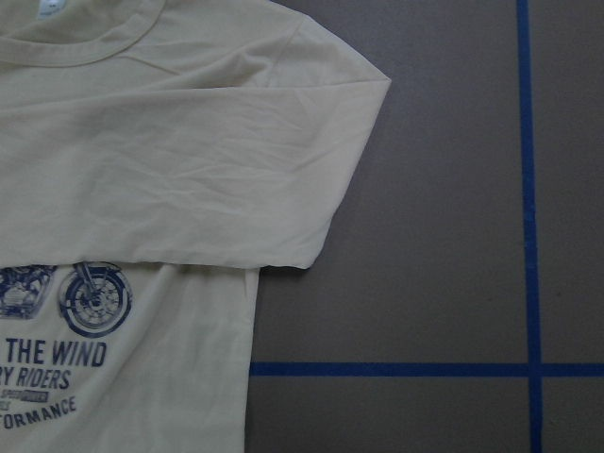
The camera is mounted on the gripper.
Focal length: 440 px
### Depth of the spot at pixel 281,16 from the viewer? Measure in millimeters. Reply in plain English.
It's 351 mm away.

### What's the depth of the spot at pixel 403,398 in this frame? Measure in millimeters. Reply in plain English.
Roughly 320 mm.

### Estimate how far from the lens the spot at pixel 444,299 is. Measure in millimeters. Reply in plain English.
I'd estimate 331 mm.

### Camera distance of the spot at pixel 511,27? Measure in millimeters. Reply in plain English.
That's 361 mm.

### How far is the spot at pixel 208,75 from where the picture was taken? Measure in millimeters. Reply in plain English.
Around 344 mm.

### Tell me the distance between the camera and the spot at pixel 405,79. Measure in millimeters. Reply in plain English.
Roughly 352 mm from the viewpoint.

### Distance of the spot at pixel 444,299 relative to the spot at pixel 403,398? Measure in millimeters. Reply in plain English.
Somewhere around 79 mm.

